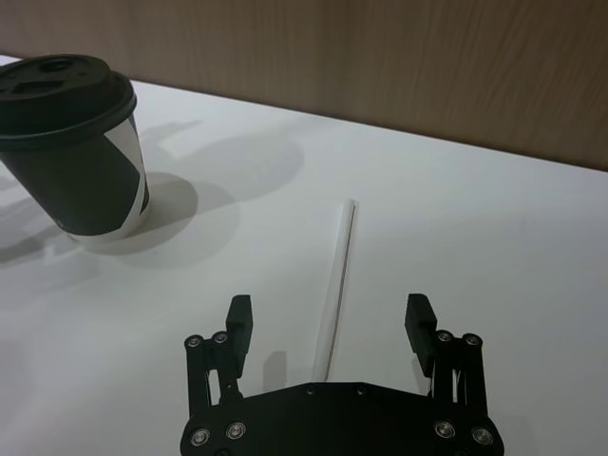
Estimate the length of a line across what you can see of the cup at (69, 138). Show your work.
Physical size ≈ 12.3 cm
Endpoints: (58, 55), (83, 243)
Size in the image = √((83 − 58)² + (243 − 55)²) = 190 px
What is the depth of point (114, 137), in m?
0.220
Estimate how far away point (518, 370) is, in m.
0.203
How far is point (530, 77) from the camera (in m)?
0.305
